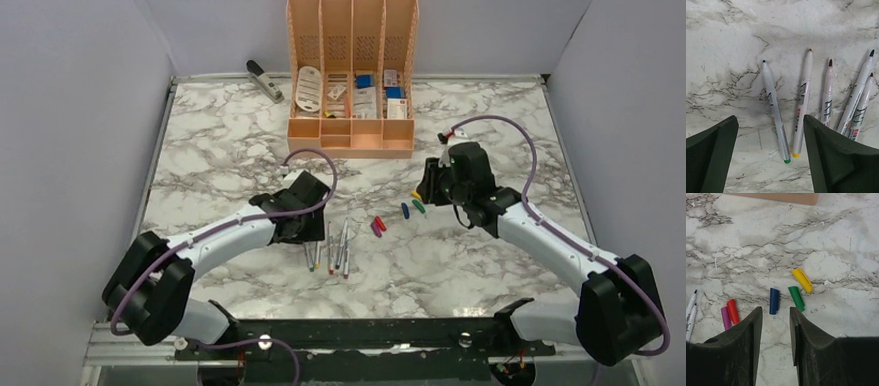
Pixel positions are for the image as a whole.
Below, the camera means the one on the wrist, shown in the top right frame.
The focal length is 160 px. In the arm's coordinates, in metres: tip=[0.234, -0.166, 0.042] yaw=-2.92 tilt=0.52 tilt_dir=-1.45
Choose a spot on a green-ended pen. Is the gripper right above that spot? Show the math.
Green-ended pen: pixel (775, 112)
Going straight down, the gripper lands at: (769, 108)
Error right in the image ~ 0.006 m
Error up in the image ~ -0.004 m
Image right, in the arm's axes = (cos(yaw), sin(yaw)) = (cos(-2.92), sin(-2.92)) = (-0.976, -0.220)
Image up, in the arm's axes = (-sin(yaw), cos(yaw)) = (0.220, -0.976)
Move = error right * image right + error up * image up = 0.006 * (-0.976, -0.220) + (-0.004) * (0.220, -0.976) = (-0.007, 0.003) m
New position = tip + move = (0.234, -0.166) + (-0.007, 0.003) = (0.227, -0.163) m
Length of the move = sqrt((-0.007)**2 + 0.003**2) = 0.008 m
Lined up (within 0.02 m)? 0.008 < 0.02, so yes
